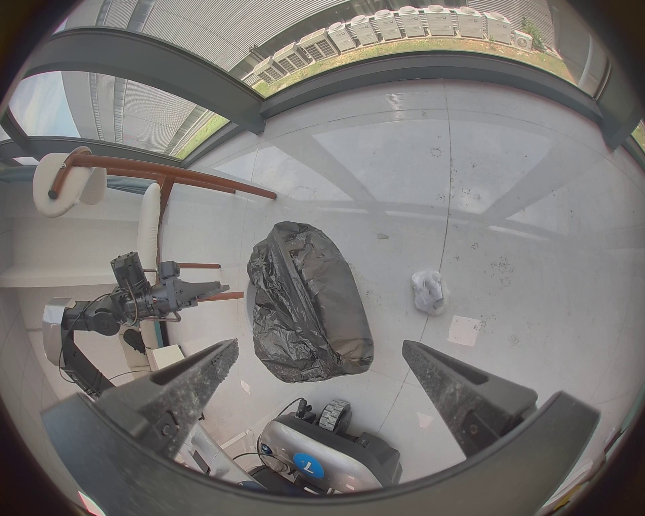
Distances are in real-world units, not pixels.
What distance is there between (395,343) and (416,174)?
45.8 cm

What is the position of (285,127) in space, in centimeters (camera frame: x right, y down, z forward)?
(-16.0, -57.7, 64.7)

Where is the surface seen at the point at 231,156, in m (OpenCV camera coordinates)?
(-0.541, -0.618, 0.886)

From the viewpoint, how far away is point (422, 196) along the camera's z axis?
39.1 cm

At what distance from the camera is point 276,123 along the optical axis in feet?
2.233

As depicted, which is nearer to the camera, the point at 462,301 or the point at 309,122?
the point at 462,301

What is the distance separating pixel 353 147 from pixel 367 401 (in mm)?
824

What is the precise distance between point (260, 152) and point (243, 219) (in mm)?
338

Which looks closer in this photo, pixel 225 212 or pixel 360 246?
pixel 360 246

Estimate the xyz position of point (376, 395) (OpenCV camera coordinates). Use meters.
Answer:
(0.174, 0.433, 0.451)

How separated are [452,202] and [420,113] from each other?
285 millimetres

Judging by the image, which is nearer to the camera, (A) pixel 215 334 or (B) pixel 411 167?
(B) pixel 411 167

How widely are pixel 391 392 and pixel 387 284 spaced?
1.113 ft

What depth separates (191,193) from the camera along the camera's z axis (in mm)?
1269

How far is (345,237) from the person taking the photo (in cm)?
51.1

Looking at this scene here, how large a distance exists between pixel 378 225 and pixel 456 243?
0.203 metres

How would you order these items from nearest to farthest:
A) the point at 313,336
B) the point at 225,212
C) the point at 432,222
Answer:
the point at 313,336 → the point at 432,222 → the point at 225,212

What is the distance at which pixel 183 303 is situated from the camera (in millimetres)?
236

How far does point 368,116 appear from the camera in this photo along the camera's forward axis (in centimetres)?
45.3

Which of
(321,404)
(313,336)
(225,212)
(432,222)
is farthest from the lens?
(225,212)

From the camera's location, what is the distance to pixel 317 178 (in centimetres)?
56.1

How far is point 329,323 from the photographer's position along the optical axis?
0.862 ft

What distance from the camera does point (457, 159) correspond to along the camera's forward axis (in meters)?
0.334
